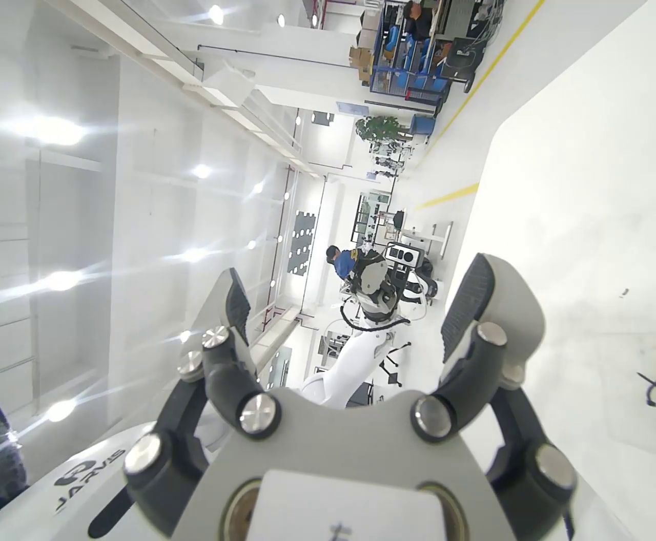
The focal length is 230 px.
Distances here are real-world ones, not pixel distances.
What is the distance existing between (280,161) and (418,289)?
20.809 ft

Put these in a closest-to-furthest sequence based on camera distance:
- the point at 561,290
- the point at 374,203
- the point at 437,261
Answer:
the point at 561,290
the point at 437,261
the point at 374,203

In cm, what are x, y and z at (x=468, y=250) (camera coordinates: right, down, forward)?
(34.7, -0.7, 65.4)

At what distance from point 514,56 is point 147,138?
16.982ft

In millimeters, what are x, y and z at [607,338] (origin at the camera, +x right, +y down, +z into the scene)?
(293, 97, 259)

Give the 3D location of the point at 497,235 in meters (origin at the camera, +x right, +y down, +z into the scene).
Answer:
(0.346, -0.040, 0.524)

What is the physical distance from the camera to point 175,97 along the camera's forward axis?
13.404ft

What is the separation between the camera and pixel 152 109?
3800mm

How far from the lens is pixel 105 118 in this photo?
3293 mm

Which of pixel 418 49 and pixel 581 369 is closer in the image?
pixel 581 369

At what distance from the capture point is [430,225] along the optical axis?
3.535 meters

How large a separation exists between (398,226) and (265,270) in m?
5.894

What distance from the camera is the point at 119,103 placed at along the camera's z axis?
339.3cm

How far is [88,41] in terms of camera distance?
9.713 feet

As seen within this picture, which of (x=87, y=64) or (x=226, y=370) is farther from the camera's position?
(x=87, y=64)

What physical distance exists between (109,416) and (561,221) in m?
6.364

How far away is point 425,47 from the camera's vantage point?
11.652 feet

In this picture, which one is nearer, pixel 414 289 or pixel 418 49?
pixel 414 289

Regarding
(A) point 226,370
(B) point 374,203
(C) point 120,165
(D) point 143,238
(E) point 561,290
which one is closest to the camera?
(A) point 226,370

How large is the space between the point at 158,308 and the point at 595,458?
5.821m

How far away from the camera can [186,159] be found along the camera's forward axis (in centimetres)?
446.8

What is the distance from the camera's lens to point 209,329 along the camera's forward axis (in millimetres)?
84

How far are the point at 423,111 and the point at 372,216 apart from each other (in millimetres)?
3265
